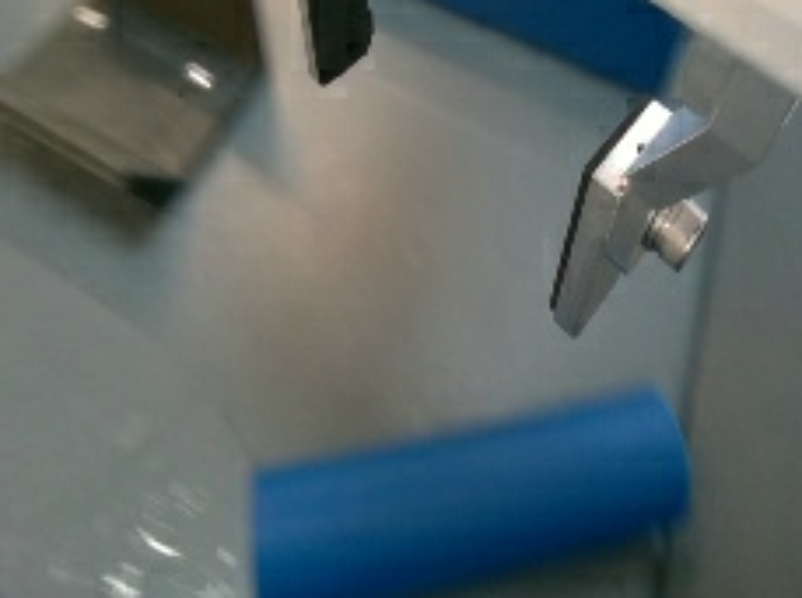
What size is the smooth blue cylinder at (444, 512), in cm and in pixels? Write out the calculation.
Actual size ~ 14.7 cm
Opposite edges: (258, 554), (689, 459)
Apparent size = sqrt((689 - 258)**2 + (554 - 459)**2) = 441 px
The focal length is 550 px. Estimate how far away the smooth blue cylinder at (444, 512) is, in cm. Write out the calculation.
Depth = focal length * actual size / apparent size = 550 * 14.7 / 441 = 18.3 cm
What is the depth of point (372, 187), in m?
0.283
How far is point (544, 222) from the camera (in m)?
0.280
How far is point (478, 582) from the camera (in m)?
0.185
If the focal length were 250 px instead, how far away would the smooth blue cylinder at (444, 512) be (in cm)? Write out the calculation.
Depth = focal length * actual size / apparent size = 250 * 14.7 / 441 = 8.3 cm
